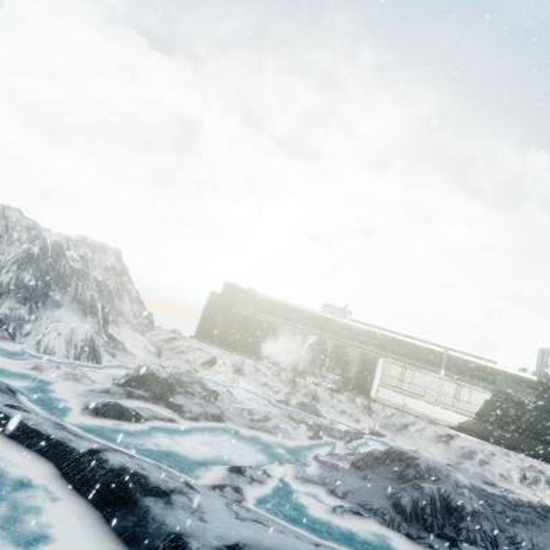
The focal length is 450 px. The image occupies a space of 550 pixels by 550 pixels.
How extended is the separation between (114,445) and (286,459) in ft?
20.8

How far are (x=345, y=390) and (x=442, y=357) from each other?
24.9 ft

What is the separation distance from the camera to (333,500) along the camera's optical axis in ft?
47.6

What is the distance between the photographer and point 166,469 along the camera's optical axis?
12804 millimetres

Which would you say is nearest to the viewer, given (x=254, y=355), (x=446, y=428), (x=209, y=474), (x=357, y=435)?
(x=209, y=474)

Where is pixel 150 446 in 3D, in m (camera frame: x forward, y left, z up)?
(15.13, 3.77, -5.17)

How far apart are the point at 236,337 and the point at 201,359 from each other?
6263 mm

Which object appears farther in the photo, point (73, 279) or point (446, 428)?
point (446, 428)

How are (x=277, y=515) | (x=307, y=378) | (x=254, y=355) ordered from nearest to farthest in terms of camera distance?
(x=277, y=515), (x=307, y=378), (x=254, y=355)

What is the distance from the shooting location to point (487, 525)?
45.3ft

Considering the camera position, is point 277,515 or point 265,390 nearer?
point 277,515

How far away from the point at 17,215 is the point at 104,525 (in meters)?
25.3

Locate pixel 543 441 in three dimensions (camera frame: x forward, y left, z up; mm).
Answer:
(27957, -16245, -9799)

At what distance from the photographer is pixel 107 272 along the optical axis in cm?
3195

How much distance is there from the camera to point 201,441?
1712 centimetres

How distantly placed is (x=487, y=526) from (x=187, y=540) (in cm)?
922

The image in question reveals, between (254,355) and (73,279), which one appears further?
(254,355)

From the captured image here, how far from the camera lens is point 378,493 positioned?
15.1m

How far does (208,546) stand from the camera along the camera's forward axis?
9.13m

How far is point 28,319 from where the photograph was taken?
2308 cm

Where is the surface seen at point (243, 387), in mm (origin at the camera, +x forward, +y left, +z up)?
(27890, 1729, -6425)

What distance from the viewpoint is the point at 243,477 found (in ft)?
45.3

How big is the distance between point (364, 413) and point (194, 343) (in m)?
12.8
